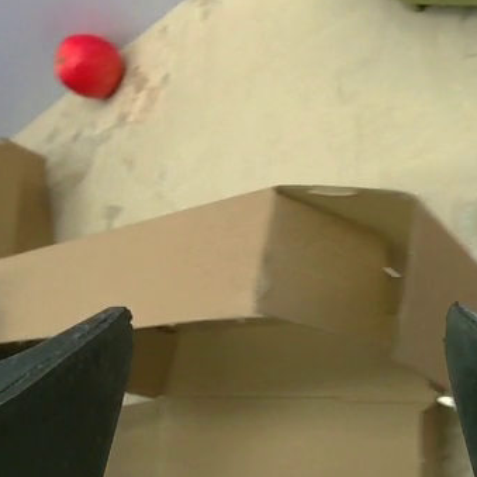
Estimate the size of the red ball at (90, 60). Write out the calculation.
Actual size ~ 7.3 cm
Opposite edges: (75, 92), (102, 38)
Apparent size = sqrt((102 - 75)**2 + (92 - 38)**2) = 60 px
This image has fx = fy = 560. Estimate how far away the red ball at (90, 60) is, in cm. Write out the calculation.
Depth = focal length * actual size / apparent size = 560 * 7.3 / 60 = 68.1 cm
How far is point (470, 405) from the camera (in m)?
0.127
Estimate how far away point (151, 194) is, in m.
0.593
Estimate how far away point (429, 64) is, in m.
0.430
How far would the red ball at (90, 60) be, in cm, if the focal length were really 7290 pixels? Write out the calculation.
Depth = focal length * actual size / apparent size = 7290 * 7.3 / 60 = 887.0 cm
